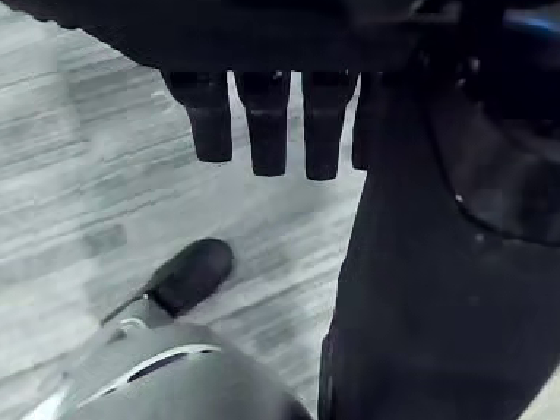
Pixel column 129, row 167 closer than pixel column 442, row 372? No
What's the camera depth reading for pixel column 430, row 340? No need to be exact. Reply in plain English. Pixel column 430, row 340 sits 64 mm from the camera.
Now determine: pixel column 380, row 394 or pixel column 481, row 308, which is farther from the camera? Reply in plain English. Measured from the camera, the farther of pixel column 380, row 394 and pixel column 481, row 308 is pixel column 380, row 394.
